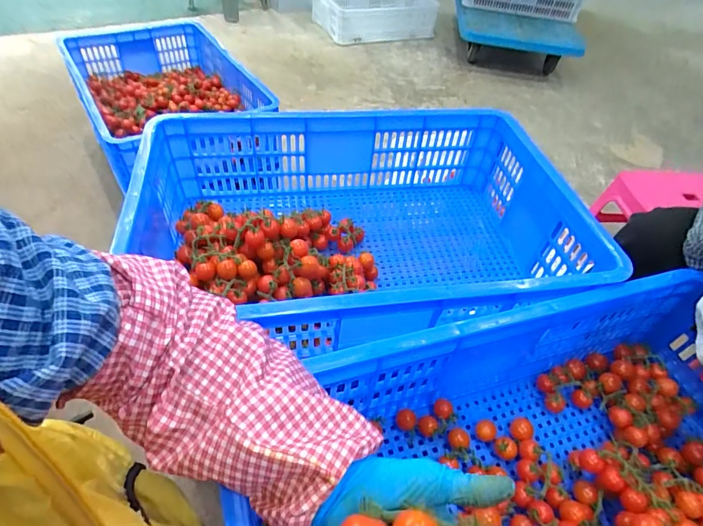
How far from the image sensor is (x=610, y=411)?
52.9 centimetres

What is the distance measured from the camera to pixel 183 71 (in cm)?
136.7

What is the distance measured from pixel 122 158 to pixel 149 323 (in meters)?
0.805

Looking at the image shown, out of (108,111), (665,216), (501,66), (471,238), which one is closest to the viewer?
(665,216)

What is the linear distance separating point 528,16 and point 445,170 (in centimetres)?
192.9

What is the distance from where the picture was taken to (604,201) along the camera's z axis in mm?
1121

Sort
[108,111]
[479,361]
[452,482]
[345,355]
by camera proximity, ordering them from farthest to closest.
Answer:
[108,111]
[479,361]
[345,355]
[452,482]

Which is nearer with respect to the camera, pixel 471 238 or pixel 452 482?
pixel 452 482

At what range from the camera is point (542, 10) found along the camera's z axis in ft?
7.159

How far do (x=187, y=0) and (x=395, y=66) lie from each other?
3.996ft

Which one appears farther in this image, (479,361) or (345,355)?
(479,361)

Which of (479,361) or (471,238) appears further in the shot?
(471,238)

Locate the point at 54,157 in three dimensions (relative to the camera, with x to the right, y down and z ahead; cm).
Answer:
(-105.8, -37.6, 149.2)

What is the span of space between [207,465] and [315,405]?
0.251 ft

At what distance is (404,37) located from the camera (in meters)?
2.250

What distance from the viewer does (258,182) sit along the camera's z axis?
0.778 m

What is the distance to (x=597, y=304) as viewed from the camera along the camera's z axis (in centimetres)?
47.8

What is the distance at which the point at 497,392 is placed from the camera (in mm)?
559

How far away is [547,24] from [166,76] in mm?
1936

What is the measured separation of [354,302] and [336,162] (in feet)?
1.274

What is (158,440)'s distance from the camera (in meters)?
0.285

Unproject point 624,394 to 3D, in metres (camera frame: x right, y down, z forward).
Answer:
(0.350, 0.168, 0.537)

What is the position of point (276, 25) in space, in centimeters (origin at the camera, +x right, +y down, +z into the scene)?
(-39.1, -123.7, 218.7)
